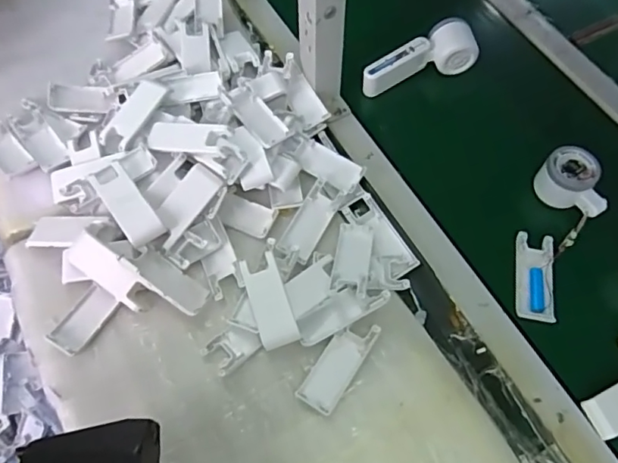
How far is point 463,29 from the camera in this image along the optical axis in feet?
2.267

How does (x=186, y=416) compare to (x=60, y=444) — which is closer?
(x=60, y=444)

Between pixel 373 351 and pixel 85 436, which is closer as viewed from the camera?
pixel 85 436

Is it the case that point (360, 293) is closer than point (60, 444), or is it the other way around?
point (60, 444)

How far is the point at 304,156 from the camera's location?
63.1cm

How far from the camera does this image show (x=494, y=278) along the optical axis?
32.38 inches

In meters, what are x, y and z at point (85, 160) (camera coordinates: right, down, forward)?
(-0.262, -0.084, 0.610)

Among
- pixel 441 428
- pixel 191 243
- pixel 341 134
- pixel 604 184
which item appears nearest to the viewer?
pixel 441 428

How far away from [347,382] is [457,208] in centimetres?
43.7

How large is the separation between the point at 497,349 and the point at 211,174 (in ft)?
1.186

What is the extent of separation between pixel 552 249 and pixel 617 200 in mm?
223

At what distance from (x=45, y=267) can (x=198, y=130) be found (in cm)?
22.6

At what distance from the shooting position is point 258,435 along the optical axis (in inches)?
19.84

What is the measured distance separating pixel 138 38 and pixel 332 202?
37.3 centimetres

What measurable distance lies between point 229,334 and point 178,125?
24.8 centimetres

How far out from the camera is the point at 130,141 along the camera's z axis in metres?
0.614

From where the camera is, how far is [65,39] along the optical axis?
74.3 centimetres

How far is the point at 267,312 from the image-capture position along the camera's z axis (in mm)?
529

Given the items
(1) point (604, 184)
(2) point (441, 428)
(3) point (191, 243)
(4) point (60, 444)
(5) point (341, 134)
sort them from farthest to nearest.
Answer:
(1) point (604, 184)
(5) point (341, 134)
(3) point (191, 243)
(2) point (441, 428)
(4) point (60, 444)

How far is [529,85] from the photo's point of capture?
784 mm

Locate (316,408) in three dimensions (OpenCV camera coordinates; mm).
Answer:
(7, 171, 502)

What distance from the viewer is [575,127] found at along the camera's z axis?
772mm

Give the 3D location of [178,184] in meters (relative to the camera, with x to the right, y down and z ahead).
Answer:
(-0.145, -0.052, 0.577)
